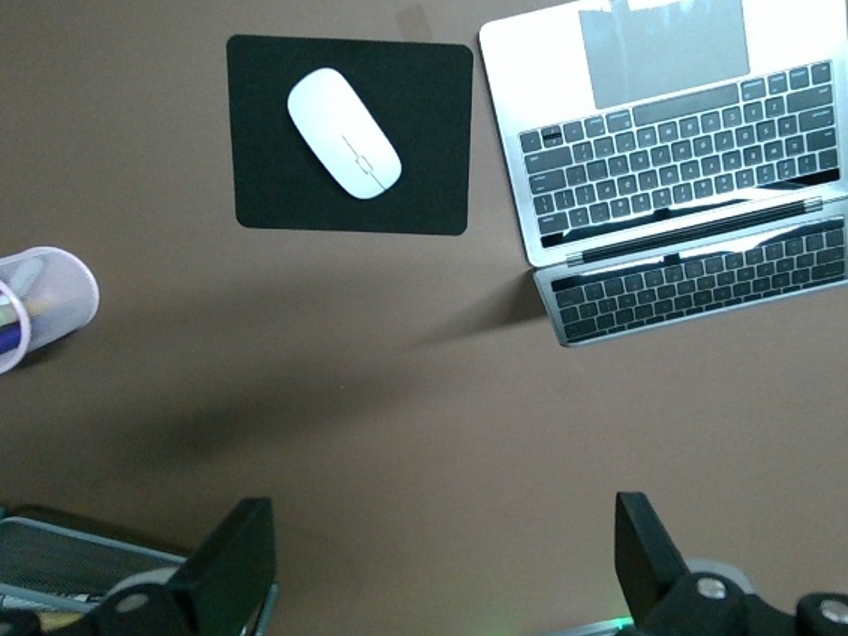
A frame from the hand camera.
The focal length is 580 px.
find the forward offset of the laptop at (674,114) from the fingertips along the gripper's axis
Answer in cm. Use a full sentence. In the gripper's forward direction, the gap from the tips to the laptop at (674,114) measures 34.7 cm.
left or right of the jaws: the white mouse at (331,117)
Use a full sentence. From the hand's current position, the white mouse at (331,117) is to the left.
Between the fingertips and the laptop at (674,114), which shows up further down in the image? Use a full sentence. In the image, the fingertips appear further down.
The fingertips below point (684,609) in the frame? No.
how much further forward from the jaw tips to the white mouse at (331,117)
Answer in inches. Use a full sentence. Projected onto the approach axis, the distance from the fingertips to the white mouse at (331,117) comes to 13.1 in.
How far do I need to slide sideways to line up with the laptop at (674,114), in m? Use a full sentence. Laterally, the laptop at (674,114) lies away from the gripper tips by 0.172 m right.
